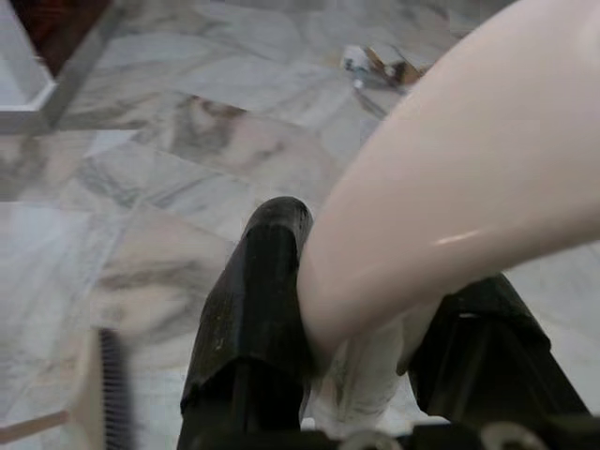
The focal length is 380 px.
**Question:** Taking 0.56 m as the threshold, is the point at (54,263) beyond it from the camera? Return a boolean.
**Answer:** True

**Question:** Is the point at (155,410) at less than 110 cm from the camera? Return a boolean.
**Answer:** True

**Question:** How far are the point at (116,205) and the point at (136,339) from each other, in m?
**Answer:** The distance is about 0.390 m.

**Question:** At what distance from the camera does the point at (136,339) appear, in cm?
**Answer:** Looks like 81.8 cm.

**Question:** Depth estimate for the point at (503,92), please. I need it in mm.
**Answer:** About 61 mm from the camera.

